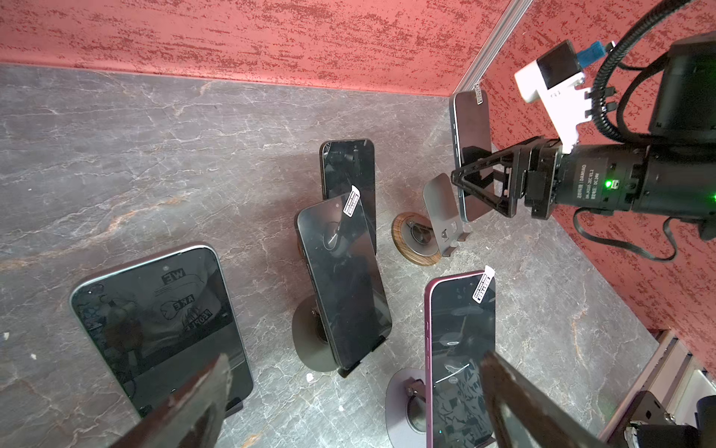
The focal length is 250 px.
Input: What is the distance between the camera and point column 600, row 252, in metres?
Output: Maybe 0.587 metres.
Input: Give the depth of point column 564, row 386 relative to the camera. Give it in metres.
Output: Maybe 0.366 metres.
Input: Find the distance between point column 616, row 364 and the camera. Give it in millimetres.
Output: Somewhere near 421 millimetres.
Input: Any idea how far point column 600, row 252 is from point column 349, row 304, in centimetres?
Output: Looks like 67.7 centimetres.
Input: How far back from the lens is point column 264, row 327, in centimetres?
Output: Estimated at 28.0 centimetres.
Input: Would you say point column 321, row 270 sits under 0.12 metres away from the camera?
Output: No
